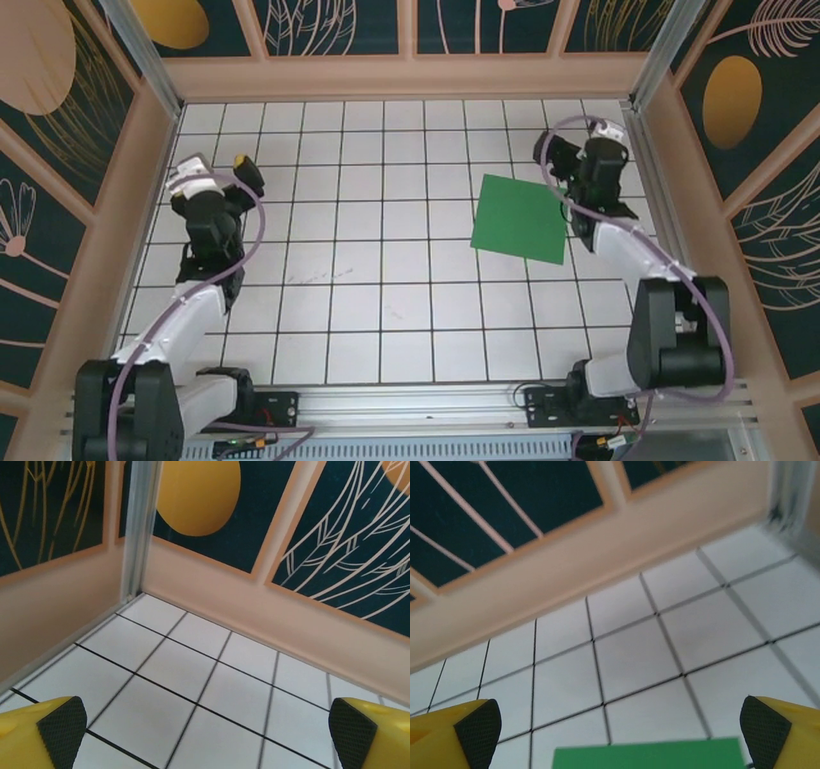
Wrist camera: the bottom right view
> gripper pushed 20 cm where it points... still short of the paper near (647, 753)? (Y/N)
N
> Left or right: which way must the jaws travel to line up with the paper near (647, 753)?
Right!
